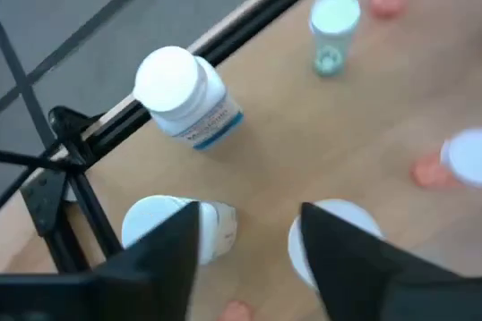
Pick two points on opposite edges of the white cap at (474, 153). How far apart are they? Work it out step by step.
Actual size ≈ 2.7 cm
Edges: (474, 128), (474, 185)
Size in the image = 185 - 128 = 57 px
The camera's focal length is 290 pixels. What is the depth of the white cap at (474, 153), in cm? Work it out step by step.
Distance = focal length · actual size / size in the image = 290 · 2.7 / 57 = 13.7 cm
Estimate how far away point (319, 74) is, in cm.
22.1
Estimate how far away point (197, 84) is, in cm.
15.6
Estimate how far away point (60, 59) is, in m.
1.385
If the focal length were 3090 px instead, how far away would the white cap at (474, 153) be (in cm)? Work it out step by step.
Distance = focal length · actual size / size in the image = 3090 · 2.7 / 57 = 146.4 cm
